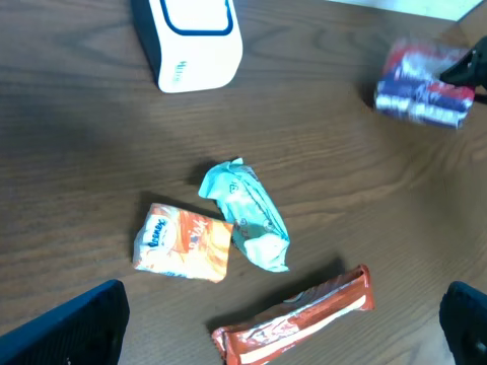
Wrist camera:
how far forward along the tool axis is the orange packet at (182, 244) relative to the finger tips Approximately 14.9 cm
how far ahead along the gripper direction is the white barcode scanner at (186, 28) Approximately 26.9 cm
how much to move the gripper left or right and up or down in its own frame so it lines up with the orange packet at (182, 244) Left: 8.2 cm, down: 9.2 cm
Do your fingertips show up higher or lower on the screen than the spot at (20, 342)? Higher
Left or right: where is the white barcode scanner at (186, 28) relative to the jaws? Left
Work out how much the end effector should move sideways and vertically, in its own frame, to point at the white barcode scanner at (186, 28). Left: 9.1 cm, up: 6.7 cm
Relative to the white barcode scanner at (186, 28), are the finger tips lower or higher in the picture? Lower
